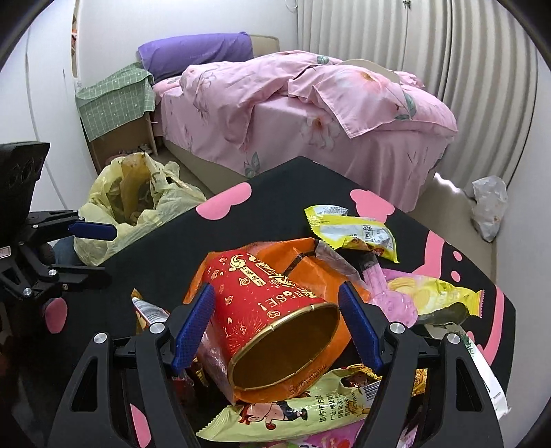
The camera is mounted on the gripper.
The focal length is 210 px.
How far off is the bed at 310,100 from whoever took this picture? 41.6 cm
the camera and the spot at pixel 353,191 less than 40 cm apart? yes
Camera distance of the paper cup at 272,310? 9.3 cm
